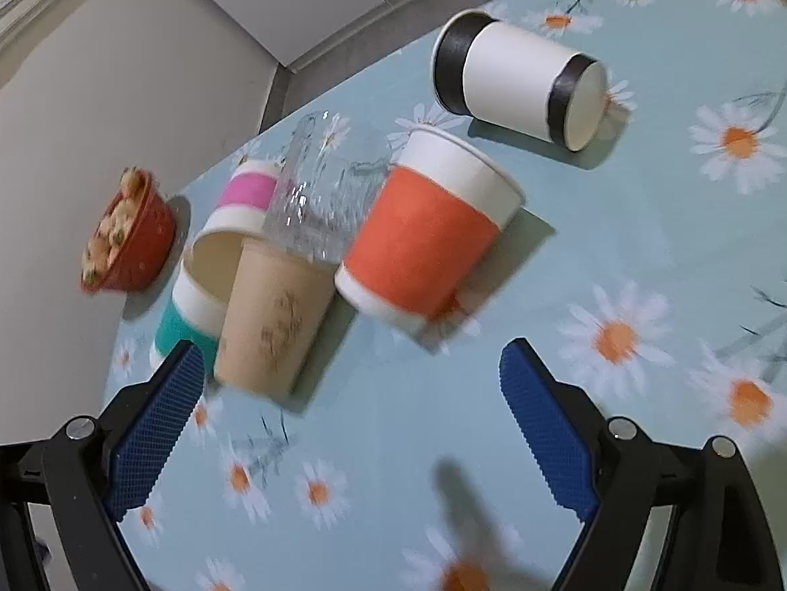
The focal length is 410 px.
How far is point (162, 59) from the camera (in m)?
1.077
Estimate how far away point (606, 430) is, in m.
0.066
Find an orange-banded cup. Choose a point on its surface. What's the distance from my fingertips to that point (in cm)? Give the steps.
Where the fingertips would meet: at (352, 350), depth ~ 12.9 cm
Orange-banded cup: at (444, 201), depth ~ 17.9 cm
Forward = object depth - fingertip depth = 17.9 - 12.9 = 5.0 cm
Right of the fingertips ~ 4.2 cm
Down from the fingertips ~ -5.3 cm
Straight-line distance = sqrt(forward**2 + right**2 + down**2) = sqrt(5.0**2 + 4.2**2 + (-5.3)**2) = 8.4 cm
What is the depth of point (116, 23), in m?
0.946
